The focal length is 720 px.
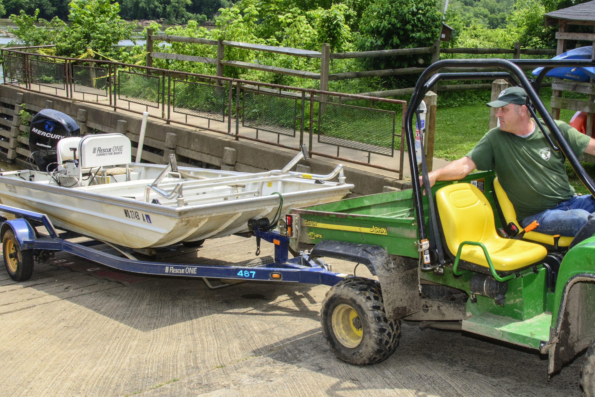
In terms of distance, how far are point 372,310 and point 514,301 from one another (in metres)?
1.03

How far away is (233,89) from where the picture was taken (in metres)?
12.8

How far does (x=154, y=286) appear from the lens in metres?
7.88

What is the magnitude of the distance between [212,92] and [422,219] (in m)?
9.13

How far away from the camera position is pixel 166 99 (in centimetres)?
1428

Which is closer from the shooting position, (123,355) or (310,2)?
(123,355)

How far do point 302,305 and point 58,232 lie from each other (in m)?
3.98

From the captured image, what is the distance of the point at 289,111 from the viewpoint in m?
11.7

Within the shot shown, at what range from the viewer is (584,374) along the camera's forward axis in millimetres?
3957

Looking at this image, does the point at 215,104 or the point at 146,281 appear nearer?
the point at 146,281

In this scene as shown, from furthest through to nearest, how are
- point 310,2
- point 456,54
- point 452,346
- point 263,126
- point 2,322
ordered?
point 310,2 > point 456,54 > point 263,126 > point 2,322 > point 452,346

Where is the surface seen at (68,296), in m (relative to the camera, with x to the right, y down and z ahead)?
(-2.36, 1.01, 7.64)

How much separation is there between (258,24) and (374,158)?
1839 cm

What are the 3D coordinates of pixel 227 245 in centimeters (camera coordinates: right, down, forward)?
(-91, 61, 945)

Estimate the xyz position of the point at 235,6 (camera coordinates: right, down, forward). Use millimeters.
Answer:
(-1830, -5690, 21411)

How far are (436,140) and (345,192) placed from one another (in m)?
5.39

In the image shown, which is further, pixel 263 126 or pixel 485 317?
pixel 263 126

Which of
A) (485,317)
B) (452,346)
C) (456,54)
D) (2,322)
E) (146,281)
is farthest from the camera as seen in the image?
(456,54)

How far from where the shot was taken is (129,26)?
2339cm

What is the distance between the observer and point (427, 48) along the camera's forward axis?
644 inches

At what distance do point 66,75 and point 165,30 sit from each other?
11.7ft

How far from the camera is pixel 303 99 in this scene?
10999 mm

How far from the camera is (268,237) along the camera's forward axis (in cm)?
702
